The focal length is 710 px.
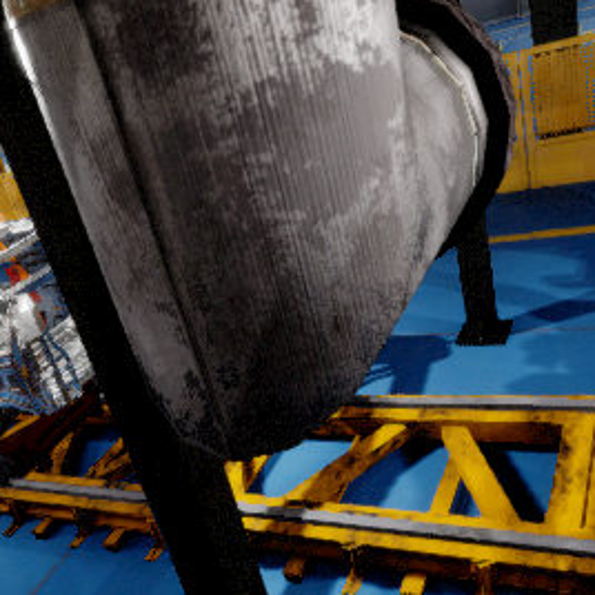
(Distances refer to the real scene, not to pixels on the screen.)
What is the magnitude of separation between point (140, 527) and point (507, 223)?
5.32m

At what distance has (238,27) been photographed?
801 mm

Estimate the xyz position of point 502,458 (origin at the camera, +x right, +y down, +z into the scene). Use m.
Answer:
(1.21, 0.99, 4.42)

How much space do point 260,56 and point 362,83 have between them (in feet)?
0.46

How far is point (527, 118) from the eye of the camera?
28.1 feet

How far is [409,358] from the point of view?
19.1 ft

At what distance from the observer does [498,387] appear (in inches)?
203

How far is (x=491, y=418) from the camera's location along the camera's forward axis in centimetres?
444

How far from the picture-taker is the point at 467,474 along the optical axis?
4.08 metres

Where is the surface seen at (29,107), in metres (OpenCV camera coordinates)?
(-0.60, -0.41, 1.56)

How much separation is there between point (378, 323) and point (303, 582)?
3.18m

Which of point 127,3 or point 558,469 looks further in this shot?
point 558,469

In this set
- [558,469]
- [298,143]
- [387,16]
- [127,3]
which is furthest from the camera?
[558,469]

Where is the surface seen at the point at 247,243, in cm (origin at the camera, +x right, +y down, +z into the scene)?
(-7, -6, 88)

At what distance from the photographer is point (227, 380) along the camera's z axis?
0.96 m

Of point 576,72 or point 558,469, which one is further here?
point 576,72

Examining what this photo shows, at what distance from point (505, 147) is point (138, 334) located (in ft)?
2.70

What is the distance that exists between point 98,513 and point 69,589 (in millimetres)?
627

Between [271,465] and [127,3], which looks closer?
[127,3]

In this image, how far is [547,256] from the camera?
701 cm

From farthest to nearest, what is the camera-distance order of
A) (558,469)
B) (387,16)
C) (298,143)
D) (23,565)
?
(23,565) > (558,469) > (387,16) > (298,143)

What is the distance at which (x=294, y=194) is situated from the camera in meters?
0.87

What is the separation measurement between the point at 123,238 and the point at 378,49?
0.39 metres
